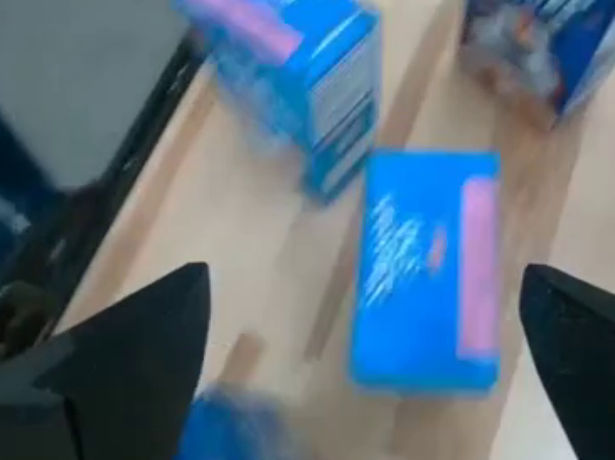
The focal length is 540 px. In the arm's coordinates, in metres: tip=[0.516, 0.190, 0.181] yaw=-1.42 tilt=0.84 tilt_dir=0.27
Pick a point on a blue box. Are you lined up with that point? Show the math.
Blue box: at (427, 268)
Where the gripper would land if lowered vertically: (378, 337)
Gap right in the picture ≈ 0.015 m
Gap up in the picture ≈ 0.019 m
Picture right, in the arm's axes = (cos(yaw), sin(yaw)) = (cos(-1.42), sin(-1.42)) = (0.150, -0.989)
Picture up, in the arm's axes = (-sin(yaw), cos(yaw)) = (0.989, 0.150)
Move = gap right × picture right + gap up × picture up = 0.015 × (0.150, -0.989) + 0.019 × (0.989, 0.150) = (0.021, -0.012) m
Goal = tip + move = (0.516, 0.190) + (0.021, -0.012) = (0.537, 0.178) m
Length of the move = √(0.021² + (-0.012)²) = 0.024 m
Lined up (within 0.02 m)? 0.024 ≥ 0.02, so no
